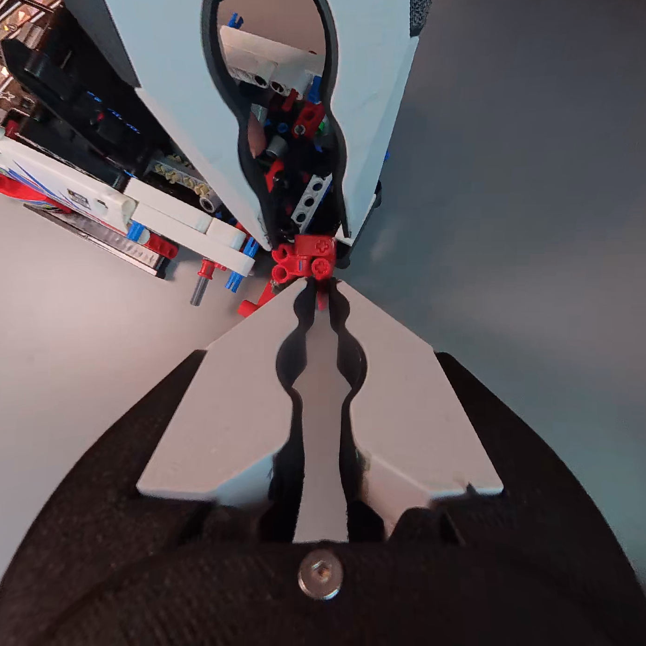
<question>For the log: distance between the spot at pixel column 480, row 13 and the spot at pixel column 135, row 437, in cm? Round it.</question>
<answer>Roughly 24 centimeters in a straight line.</answer>
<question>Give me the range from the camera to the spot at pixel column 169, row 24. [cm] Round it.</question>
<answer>Looks like 9 centimeters.</answer>
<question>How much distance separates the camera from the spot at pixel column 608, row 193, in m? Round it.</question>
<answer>I'd say 0.17 meters.</answer>
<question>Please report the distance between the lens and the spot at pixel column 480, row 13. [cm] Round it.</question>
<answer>Roughly 19 centimeters.</answer>
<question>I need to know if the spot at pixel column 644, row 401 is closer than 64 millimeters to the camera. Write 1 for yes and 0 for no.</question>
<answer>0</answer>
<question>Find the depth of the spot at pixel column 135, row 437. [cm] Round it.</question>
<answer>It's 7 centimeters away.</answer>
